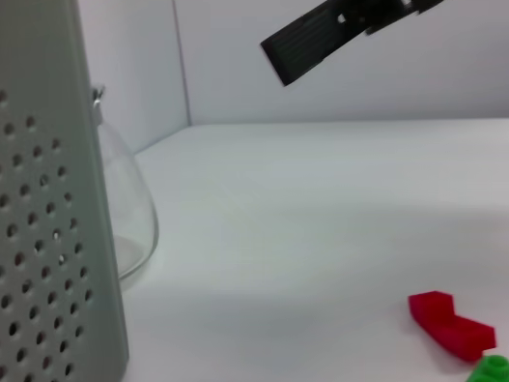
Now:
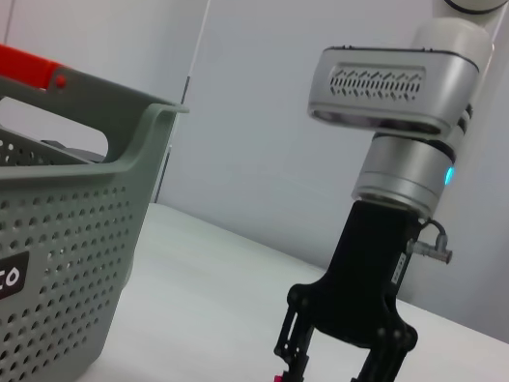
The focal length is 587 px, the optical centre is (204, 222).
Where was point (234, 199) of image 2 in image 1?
[278, 83]
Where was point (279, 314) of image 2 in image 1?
[383, 201]
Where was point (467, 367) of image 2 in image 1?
out of view
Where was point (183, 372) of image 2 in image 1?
[266, 342]
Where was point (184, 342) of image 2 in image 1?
[259, 292]
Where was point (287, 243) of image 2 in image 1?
[363, 108]
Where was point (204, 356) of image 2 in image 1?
[291, 303]
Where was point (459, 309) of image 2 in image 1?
out of view
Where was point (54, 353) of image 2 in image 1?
out of view
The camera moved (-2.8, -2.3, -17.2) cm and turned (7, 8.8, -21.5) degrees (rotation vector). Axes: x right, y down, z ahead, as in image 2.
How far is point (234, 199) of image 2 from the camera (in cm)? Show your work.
In image 1: (278, 83)
Lens distortion: small
Corrected for the turn = (278, 83) rotated by (-7, -8.8, 21.5) degrees = (220, 176)
Parallax in y = 176 − 199 = -23 px
Pixels from centre = 176 − 222 = -46 px
Depth = (focal length × move down − pixels from centre × move ahead) / parallax = (587 × (-2.3) − (-46) × (-17.2)) / (-23) = (-1350.1 − 791.2) / (-23) = -2141.3 / (-23) = 93.1 cm
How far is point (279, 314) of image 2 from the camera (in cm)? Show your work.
In image 1: (383, 201)
Lens distortion: small
Corrected for the turn = (383, 201) rotated by (-7, -8.8, 21.5) degrees = (273, 320)
Parallax in x = 273 − 279 = -6 px, too small to triangulate
Estimated depth ≈ 63.4 cm
